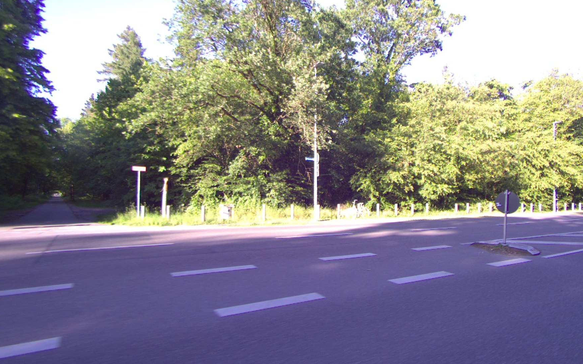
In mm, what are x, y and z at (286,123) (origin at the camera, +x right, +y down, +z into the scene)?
(-327, -3948, 23329)

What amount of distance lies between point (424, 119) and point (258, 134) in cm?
1464

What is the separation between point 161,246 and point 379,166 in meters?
19.0

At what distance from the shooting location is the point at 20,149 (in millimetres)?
17780

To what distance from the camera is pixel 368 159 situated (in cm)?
2505

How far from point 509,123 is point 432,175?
1883 cm

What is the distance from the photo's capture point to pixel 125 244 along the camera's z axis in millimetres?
7900

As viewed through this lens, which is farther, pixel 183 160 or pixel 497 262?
pixel 183 160

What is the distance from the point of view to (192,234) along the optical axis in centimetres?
981

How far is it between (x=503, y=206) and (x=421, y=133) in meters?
17.3

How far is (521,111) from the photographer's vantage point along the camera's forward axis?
139 ft

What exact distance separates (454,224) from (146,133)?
1851 centimetres

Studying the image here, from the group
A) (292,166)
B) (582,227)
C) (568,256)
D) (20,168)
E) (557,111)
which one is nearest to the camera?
(568,256)

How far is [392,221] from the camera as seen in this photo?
48.1ft

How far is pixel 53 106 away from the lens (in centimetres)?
1784

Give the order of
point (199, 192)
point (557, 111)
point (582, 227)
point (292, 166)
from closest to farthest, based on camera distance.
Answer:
1. point (582, 227)
2. point (199, 192)
3. point (292, 166)
4. point (557, 111)

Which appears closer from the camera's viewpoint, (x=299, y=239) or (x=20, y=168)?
(x=299, y=239)

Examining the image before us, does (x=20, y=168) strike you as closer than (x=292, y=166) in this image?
Yes

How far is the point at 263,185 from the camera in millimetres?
21913

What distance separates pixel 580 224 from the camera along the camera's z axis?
14736 millimetres

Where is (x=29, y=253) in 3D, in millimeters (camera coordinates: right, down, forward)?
(-5423, 1427, 6834)

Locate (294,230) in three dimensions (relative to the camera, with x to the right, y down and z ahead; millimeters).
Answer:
(96, 1595, 11233)

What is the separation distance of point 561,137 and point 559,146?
1.44 m
